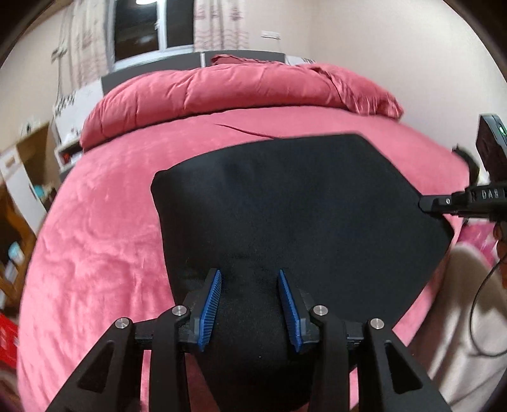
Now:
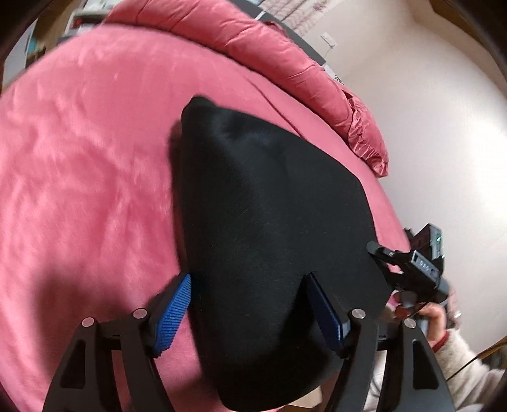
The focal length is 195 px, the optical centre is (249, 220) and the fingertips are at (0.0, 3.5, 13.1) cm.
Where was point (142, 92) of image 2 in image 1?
[128, 197]
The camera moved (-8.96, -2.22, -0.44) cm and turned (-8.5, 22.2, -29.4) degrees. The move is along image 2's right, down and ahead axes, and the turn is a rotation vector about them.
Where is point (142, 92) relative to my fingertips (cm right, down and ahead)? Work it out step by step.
Same point in image 1: (128, 197)
Lens distortion: noticeable, but triangulation still works here
Corrected for the turn = (128, 197) rotated by (8.5, -22.2, 29.4) degrees = (26, 40)
Shift in x = 26 - 142 = -116 px
Pixels from centre = 26 - 249 = -223 px
Depth = (focal length × move right - pixels from centre × move ahead) / shift = (195 × (-8.96) - (-223) × (-0.44)) / (-116) = (-1747.2 - 98.12) / (-116) = -1845.32 / (-116) = 15.9 cm
Right of the camera ≈ -12.1 cm
Down from the camera ≈ -14.5 cm
From the fingertips = (right, down, depth) - fingertips = (-12.1, -14.5, 15.9) - (0.0, 3.5, 13.1) = (-12.1, -18.0, 2.8) cm
Is that point where the fingertips would close? no
